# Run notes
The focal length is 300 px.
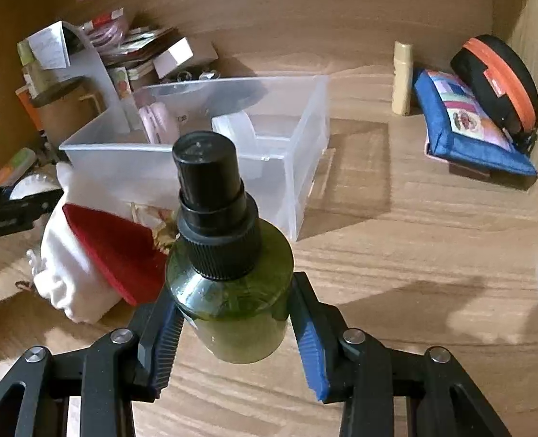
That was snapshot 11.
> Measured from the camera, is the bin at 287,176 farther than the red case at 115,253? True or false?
true
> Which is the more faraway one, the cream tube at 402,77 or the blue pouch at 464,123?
the cream tube
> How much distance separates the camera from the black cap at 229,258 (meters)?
0.078 metres
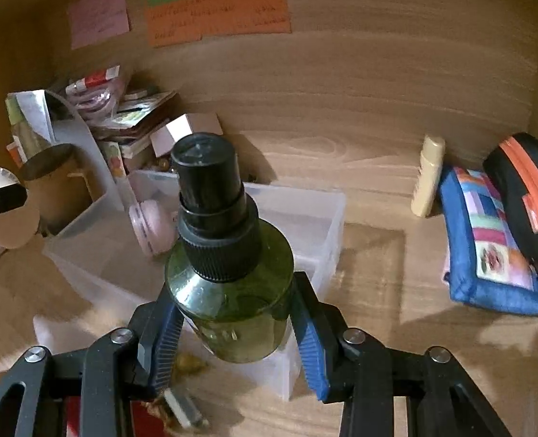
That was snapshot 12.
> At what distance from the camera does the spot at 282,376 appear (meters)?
0.169 metres
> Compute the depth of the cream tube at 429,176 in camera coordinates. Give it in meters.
0.302 metres
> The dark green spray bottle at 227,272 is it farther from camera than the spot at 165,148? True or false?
false
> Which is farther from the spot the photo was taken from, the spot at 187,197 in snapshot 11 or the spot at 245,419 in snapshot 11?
the spot at 245,419 in snapshot 11
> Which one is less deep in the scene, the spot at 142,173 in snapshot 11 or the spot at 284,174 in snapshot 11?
the spot at 284,174 in snapshot 11
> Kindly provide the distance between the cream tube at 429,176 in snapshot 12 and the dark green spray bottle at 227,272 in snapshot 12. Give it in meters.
0.302 metres
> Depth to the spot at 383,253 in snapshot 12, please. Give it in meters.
0.305 metres
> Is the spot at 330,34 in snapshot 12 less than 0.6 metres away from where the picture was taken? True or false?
true
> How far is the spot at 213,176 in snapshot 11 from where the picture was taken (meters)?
0.063 metres
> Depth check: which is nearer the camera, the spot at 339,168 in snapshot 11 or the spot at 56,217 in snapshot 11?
the spot at 56,217 in snapshot 11
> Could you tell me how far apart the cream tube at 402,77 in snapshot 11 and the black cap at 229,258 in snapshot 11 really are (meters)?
0.366 metres
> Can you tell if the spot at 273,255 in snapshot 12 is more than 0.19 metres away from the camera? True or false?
false
